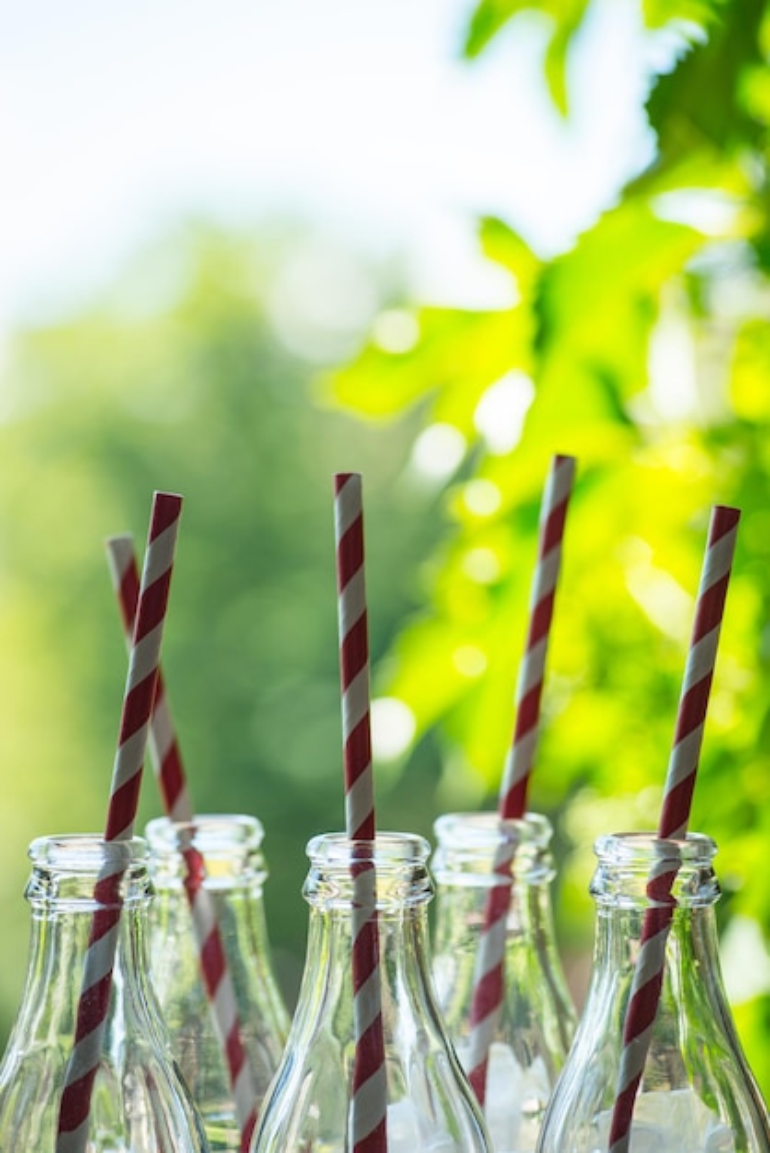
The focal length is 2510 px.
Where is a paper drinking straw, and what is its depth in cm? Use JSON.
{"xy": [516, 770], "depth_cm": 62.3}
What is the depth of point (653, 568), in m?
0.880
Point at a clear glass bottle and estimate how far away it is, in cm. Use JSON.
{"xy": [242, 962], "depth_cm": 62.1}
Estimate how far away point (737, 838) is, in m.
0.817
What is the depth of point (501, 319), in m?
0.893
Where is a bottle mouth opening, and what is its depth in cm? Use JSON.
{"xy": [87, 872], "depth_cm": 54.0}
